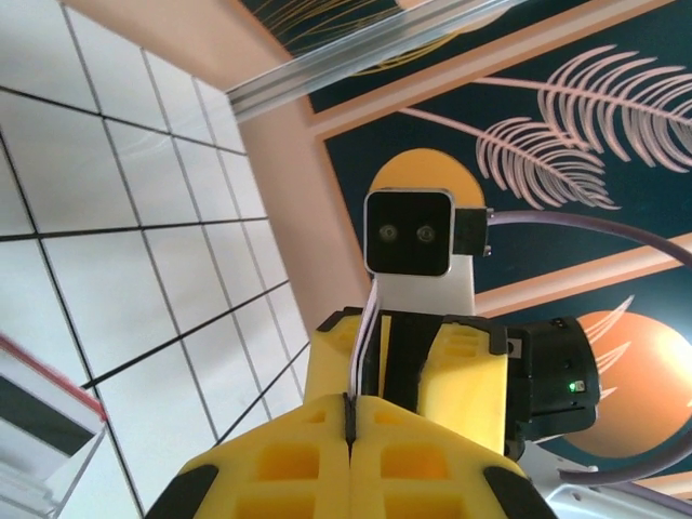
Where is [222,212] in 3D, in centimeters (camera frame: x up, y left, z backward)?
(6.0, 14.7, -51.8)

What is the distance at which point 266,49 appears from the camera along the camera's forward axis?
0.582 metres

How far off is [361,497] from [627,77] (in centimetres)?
72.1

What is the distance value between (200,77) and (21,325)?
1.425 feet

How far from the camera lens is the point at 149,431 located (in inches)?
12.09

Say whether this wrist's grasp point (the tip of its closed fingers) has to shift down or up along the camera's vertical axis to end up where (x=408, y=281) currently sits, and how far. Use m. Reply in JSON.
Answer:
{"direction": "up", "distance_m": 0.025}

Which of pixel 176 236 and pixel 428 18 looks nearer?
pixel 176 236

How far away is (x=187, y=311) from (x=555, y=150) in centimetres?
54.8

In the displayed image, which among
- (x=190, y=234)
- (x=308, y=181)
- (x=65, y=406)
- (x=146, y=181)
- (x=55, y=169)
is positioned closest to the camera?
(x=65, y=406)

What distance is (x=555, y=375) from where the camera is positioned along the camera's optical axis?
249 mm

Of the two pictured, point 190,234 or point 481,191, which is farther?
point 481,191

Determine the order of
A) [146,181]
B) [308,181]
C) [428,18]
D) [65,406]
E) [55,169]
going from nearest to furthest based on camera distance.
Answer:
[65,406] → [55,169] → [146,181] → [428,18] → [308,181]

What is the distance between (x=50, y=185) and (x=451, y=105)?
0.540 m

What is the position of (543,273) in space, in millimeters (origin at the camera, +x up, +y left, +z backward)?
(-17, -304, -649)

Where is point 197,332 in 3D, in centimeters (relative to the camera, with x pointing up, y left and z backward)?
(-6.6, 13.7, -39.8)

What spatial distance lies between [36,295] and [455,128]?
57.4cm

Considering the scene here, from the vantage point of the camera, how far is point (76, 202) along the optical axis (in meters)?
0.307

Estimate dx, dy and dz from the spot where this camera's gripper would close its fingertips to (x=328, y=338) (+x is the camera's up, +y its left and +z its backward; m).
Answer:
(0.007, 0.007, -0.060)

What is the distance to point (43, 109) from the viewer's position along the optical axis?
0.304 meters

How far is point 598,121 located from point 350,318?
596 mm

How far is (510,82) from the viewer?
621mm

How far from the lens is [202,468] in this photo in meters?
0.062

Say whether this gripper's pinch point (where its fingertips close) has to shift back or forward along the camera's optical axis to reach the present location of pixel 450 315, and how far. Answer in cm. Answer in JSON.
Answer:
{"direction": "forward", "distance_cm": 10.4}

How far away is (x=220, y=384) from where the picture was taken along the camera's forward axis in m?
0.407

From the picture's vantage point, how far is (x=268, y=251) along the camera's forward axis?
0.621 meters

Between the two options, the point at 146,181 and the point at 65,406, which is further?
the point at 146,181

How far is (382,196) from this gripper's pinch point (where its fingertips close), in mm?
126
